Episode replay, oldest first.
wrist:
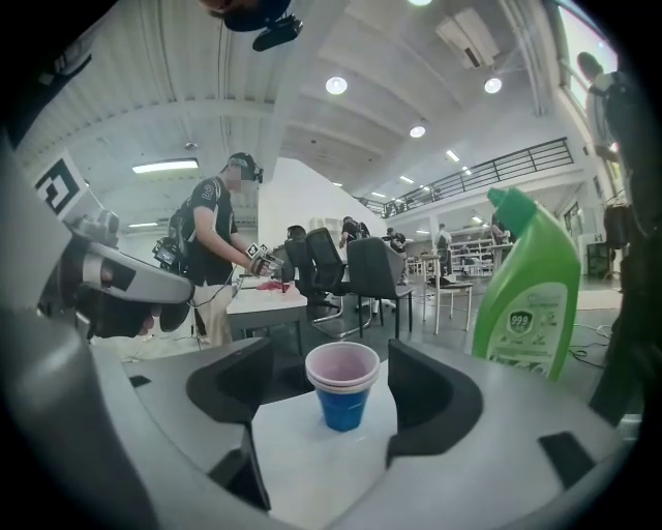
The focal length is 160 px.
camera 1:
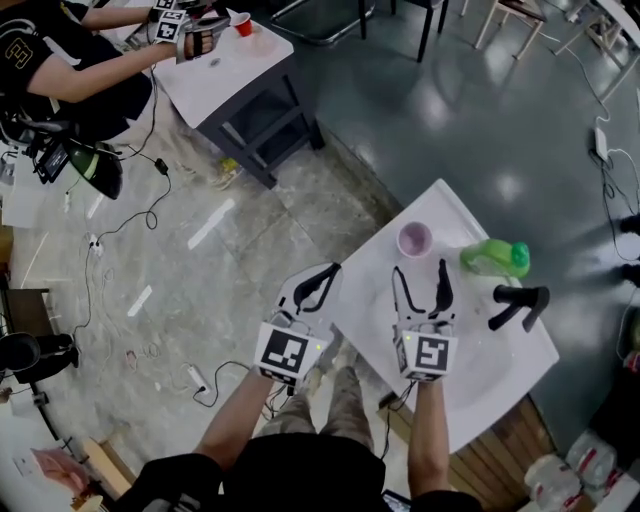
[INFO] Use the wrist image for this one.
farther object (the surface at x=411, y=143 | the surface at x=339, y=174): the surface at x=339, y=174
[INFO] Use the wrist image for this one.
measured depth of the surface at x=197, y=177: 2.44 meters
